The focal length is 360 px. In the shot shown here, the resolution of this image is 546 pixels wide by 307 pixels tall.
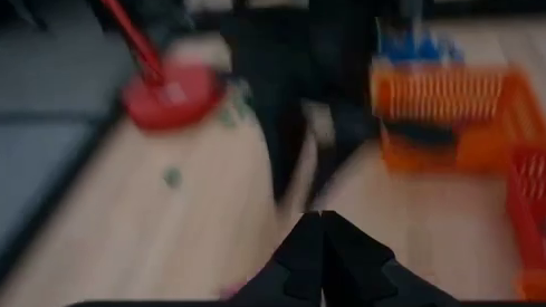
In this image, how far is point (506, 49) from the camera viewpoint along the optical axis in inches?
19.12

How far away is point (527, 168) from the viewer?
30.1 cm

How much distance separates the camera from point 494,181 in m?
0.342

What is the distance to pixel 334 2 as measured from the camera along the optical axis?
203 mm

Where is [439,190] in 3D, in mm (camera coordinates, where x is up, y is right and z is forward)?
(-37, 165, 348)

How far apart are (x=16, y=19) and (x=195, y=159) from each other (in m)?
4.141

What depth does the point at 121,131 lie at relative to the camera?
0.520m

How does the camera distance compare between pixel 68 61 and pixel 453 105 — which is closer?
pixel 453 105

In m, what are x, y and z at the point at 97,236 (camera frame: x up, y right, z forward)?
(-0.088, -0.186, 0.392)

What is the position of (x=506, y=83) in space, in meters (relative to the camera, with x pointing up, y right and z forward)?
(0.076, 0.251, 0.375)

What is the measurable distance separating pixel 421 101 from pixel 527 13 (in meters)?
0.289

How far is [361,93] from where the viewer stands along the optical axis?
0.774 ft

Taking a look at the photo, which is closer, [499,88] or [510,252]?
[510,252]

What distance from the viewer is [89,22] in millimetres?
3238

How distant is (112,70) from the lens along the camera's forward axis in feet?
8.358

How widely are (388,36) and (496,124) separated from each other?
23.4cm

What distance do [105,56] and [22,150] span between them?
975mm

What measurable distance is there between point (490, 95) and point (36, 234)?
0.522 m

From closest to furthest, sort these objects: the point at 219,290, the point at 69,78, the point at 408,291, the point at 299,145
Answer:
1. the point at 408,291
2. the point at 299,145
3. the point at 219,290
4. the point at 69,78

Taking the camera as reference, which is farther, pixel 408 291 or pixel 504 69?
pixel 504 69

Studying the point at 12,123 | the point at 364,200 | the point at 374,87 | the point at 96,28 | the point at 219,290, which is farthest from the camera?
the point at 96,28

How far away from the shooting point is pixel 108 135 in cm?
51.2

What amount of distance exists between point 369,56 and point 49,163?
2.103 metres
